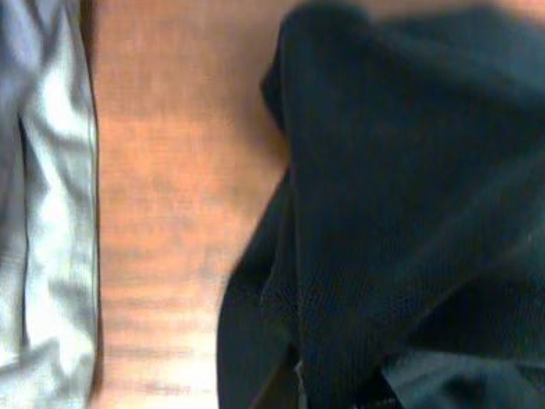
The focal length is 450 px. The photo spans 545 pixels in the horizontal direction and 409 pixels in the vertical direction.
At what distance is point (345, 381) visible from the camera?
2.88 inches

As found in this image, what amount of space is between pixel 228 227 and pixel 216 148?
35 mm

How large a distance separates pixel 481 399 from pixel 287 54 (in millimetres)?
165

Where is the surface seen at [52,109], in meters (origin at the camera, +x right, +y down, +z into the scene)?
(-0.084, -0.037, 0.184)

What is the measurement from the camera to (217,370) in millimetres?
201

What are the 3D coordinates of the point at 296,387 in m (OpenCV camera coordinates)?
(0.004, 0.028, 0.070)

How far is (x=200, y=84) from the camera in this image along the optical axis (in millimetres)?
203

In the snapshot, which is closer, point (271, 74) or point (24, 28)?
point (24, 28)

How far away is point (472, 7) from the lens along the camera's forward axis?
7.76 inches

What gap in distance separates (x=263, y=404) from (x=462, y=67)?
0.167 meters

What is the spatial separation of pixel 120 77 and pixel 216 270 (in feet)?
0.308

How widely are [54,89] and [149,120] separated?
3.7cm

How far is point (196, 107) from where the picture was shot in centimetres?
20.3

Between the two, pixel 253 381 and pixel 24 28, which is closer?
pixel 24 28

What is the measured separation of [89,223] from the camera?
19.7 cm

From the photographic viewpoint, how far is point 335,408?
7.3cm

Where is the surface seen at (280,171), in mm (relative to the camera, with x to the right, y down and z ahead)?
(4, -14, 201)

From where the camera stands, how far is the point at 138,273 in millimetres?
204

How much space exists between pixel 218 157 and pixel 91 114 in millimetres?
56

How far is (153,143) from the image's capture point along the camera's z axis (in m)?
0.204
